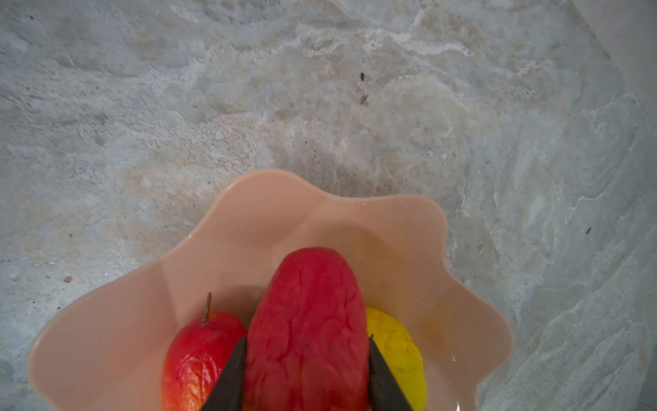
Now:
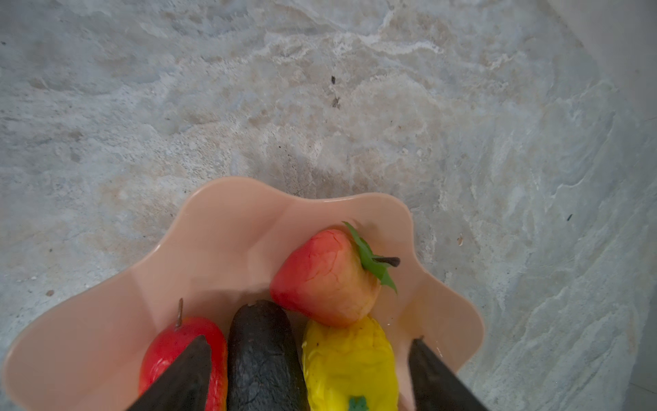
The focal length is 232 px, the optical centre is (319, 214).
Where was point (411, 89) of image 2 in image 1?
[439, 91]
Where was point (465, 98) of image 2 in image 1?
[491, 103]
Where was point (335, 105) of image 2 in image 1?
[363, 102]
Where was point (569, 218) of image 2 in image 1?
[588, 231]
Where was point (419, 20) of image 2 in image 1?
[450, 21]
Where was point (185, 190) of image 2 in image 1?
[209, 181]
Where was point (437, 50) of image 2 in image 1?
[467, 53]
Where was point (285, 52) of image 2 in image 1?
[316, 45]
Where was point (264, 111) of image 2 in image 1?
[292, 104]
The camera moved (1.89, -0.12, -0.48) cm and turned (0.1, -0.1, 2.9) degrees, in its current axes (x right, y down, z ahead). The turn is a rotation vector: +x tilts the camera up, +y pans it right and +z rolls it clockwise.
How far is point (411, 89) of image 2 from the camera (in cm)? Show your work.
Match in image 1: (439, 91)
Lens distortion: small, but non-square pixels can throw off triangulation
Depth by eye ~ 21.9 cm
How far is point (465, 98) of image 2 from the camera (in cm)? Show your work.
Match in image 1: (491, 103)
Lens distortion: small
With the camera's turn undone = (491, 103) rotated by (-0.1, 0.1, -2.9) degrees = (486, 95)
Disparity in x = 486 - 465 = 21 px
Pixels from centre = 486 - 319 = 167 px
Depth = (focal length * move right - pixels from centre * move ahead) / disparity = (232 * 1.89 - 167 * (-0.48)) / 21 = (438.48 - (-80.16)) / 21 = 518.64 / 21 = 24.7 cm
